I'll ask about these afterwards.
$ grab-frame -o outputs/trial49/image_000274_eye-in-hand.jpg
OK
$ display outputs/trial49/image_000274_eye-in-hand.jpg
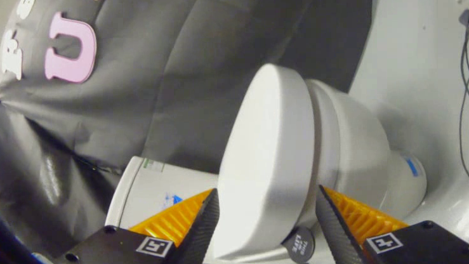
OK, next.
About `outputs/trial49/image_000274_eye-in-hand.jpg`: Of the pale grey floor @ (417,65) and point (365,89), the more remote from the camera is point (365,89).
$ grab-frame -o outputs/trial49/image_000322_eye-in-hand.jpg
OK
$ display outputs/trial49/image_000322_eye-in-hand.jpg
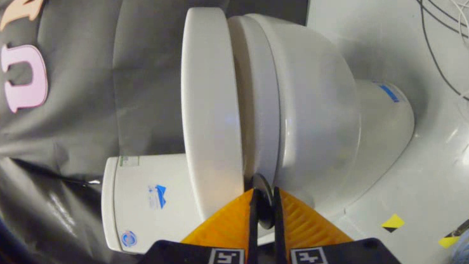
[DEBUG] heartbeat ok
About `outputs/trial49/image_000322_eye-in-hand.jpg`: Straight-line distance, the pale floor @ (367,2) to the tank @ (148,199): 81.6 centimetres.
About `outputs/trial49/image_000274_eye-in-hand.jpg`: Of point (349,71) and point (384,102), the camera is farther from point (349,71).
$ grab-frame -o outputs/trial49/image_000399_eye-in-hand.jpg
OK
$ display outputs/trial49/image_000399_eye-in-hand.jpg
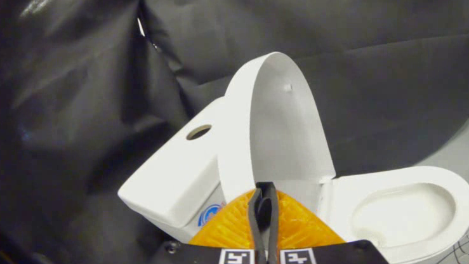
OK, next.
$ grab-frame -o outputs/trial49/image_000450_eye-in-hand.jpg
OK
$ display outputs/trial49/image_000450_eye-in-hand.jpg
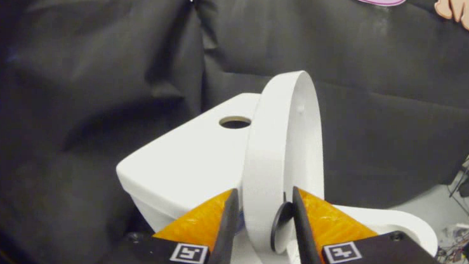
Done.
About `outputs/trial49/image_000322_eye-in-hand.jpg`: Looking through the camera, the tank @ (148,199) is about 46.3 centimetres away.
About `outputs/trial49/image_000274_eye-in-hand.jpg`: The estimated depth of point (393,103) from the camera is 47.9 centimetres.
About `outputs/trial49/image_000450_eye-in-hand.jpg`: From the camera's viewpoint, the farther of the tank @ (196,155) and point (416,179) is point (416,179).
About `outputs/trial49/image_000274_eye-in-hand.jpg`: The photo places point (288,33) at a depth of 59.1 centimetres.
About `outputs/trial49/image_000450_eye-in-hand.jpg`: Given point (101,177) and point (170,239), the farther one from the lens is point (101,177).
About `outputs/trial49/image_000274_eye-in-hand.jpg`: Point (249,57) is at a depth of 63.2 centimetres.
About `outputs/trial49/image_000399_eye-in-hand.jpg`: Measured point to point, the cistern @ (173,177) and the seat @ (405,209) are 51.6 centimetres apart.
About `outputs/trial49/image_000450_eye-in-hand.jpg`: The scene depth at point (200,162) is 19.2 centimetres.
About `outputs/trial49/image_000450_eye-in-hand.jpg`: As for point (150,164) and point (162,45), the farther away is point (162,45).
